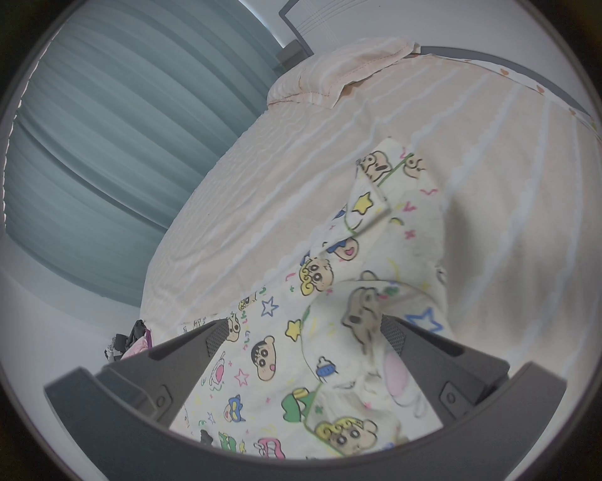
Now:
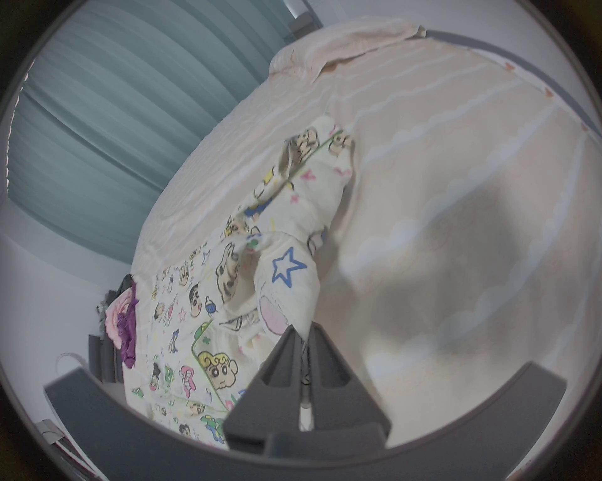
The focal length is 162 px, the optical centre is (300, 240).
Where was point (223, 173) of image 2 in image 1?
[257, 206]
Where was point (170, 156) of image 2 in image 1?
[172, 194]
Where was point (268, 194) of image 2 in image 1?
[363, 226]
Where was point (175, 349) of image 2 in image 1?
[241, 419]
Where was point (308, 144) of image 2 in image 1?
[379, 168]
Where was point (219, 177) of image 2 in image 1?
[251, 210]
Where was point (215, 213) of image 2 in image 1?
[263, 252]
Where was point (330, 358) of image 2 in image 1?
on the gripper
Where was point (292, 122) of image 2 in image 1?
[334, 146]
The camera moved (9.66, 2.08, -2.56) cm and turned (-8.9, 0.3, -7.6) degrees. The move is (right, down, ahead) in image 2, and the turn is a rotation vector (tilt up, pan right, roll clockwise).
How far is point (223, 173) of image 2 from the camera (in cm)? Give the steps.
In image 1: (257, 206)
Lens distortion: too large to triangulate
Estimated depth ≈ 32.6 cm
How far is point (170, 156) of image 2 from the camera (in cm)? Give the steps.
In image 1: (172, 194)
Lens distortion: too large to triangulate
Estimated depth ≈ 103.1 cm
